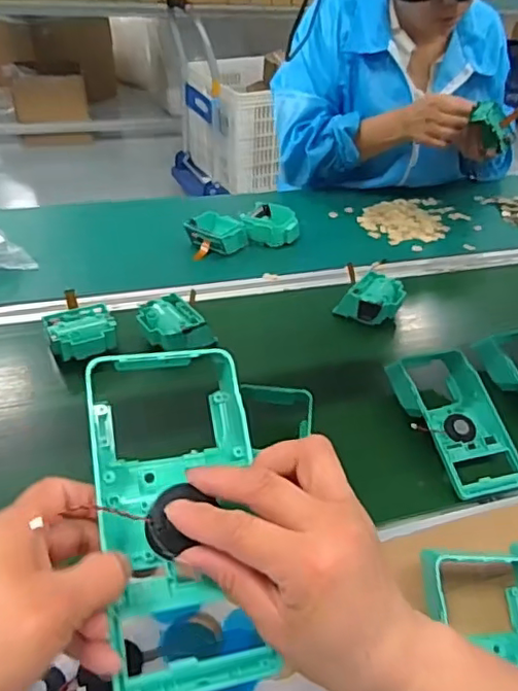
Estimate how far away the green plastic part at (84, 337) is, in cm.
72.3
